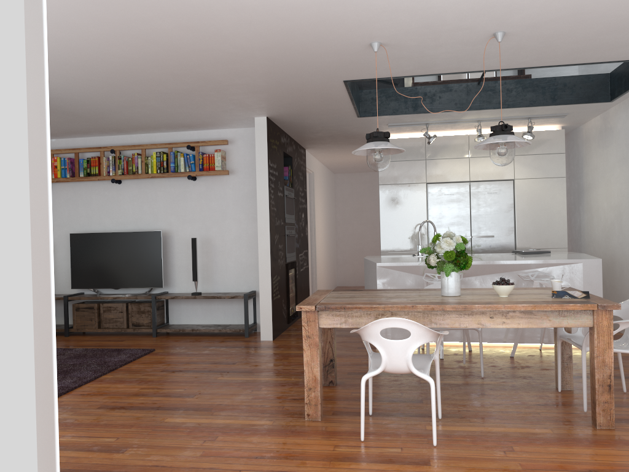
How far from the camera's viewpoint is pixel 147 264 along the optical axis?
22.0 feet

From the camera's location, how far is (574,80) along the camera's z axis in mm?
5844

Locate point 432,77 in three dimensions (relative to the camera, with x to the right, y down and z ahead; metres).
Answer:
(1.25, -1.68, 5.77)

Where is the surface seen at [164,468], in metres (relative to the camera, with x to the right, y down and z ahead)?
(-0.77, 1.19, 2.80)

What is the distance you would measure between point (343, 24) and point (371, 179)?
861 cm

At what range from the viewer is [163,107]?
555 cm

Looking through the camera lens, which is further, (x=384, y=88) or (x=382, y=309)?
(x=384, y=88)

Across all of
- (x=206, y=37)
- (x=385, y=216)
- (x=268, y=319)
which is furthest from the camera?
(x=385, y=216)

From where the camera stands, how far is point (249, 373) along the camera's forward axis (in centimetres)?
466

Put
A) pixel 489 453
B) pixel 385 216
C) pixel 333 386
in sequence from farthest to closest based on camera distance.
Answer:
pixel 385 216
pixel 333 386
pixel 489 453

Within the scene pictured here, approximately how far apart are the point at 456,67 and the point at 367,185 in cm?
759

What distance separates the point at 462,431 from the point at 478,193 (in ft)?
14.9

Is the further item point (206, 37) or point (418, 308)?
point (206, 37)

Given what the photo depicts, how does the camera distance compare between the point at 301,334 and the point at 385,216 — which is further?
the point at 385,216

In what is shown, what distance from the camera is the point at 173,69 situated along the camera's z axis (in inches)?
169

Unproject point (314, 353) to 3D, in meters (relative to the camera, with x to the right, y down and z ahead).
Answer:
(0.00, 0.74, 3.44)

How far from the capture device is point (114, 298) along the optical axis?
6614mm

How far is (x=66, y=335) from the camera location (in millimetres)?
6682

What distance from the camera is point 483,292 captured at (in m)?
3.85

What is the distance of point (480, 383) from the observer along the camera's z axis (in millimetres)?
4174

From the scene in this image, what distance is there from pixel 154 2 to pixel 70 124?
369cm

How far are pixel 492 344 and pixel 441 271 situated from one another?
2.21 metres

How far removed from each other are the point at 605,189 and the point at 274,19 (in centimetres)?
479
